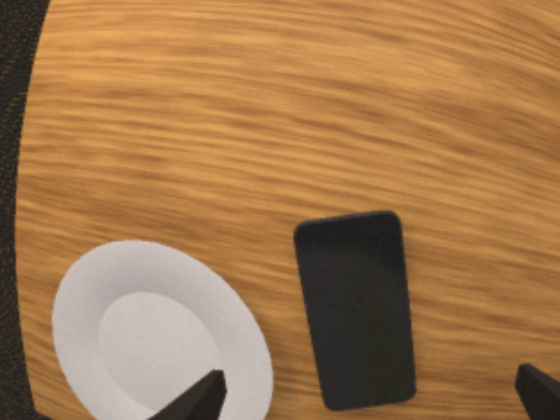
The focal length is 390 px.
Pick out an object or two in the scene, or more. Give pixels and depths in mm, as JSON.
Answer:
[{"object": "plate", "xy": [158, 338], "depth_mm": 281}, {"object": "phone", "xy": [358, 308], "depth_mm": 252}]

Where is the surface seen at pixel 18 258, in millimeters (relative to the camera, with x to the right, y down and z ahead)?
(-236, 36, 297)

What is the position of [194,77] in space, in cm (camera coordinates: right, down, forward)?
(-6.1, -9.1, 25.7)

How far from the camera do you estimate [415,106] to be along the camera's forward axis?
240 millimetres

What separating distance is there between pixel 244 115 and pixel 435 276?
0.559 feet

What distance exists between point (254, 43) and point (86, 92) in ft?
0.441

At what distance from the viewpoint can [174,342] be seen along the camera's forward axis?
0.279m

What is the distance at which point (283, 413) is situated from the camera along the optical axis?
11.00 inches

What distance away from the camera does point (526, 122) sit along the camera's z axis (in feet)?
0.751

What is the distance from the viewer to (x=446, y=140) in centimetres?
23.9

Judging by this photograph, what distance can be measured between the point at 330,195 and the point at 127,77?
0.561 feet

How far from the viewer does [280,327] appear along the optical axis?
270mm

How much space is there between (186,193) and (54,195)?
0.120 metres

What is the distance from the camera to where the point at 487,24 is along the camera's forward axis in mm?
225

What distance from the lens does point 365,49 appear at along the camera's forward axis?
0.787 ft
